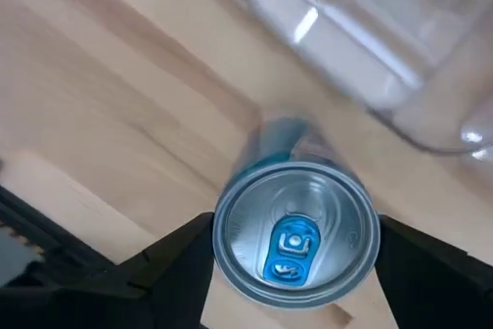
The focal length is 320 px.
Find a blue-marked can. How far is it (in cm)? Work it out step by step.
Position in the image: (296, 229)
Edges: (225, 274), (350, 172)
Size in pixels = √((350 - 225)² + (274 - 172)²) = 161 px
True size ≈ 5.1 cm
Depth = focal length · true size / size in pixels = 320 · 5.1 / 161 = 10.1 cm
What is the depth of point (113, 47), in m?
0.234
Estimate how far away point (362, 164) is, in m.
0.242
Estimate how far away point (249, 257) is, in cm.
10.3
